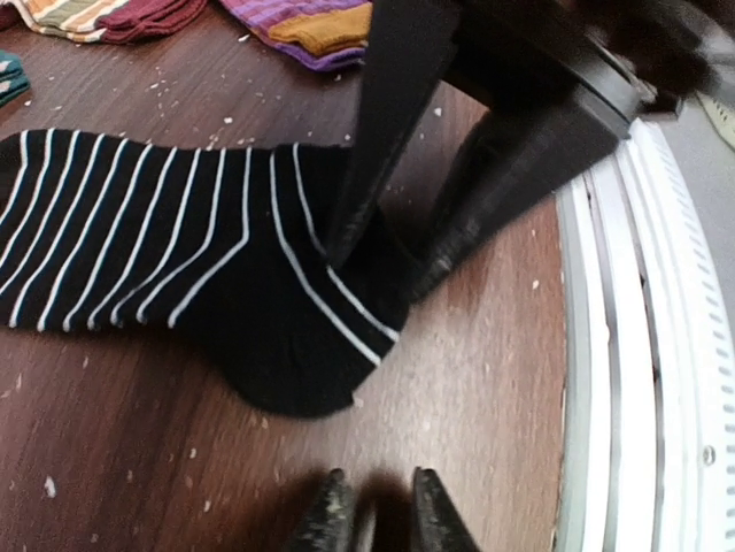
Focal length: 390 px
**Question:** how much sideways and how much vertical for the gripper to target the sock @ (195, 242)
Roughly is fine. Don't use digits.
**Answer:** left six centimetres, up five centimetres

